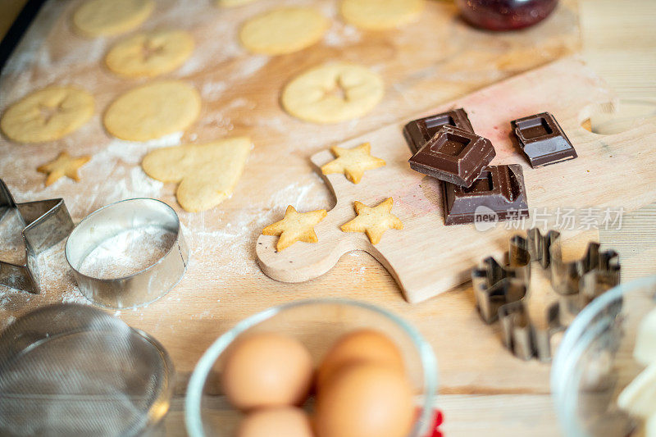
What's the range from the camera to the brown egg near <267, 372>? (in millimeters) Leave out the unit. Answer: 468
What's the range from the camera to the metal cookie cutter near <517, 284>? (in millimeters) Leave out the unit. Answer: 533
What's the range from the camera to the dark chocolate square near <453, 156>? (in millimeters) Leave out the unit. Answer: 591
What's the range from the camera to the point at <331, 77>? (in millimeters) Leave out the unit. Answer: 740
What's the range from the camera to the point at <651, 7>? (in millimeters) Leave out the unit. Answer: 806
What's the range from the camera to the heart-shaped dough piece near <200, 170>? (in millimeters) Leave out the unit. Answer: 670
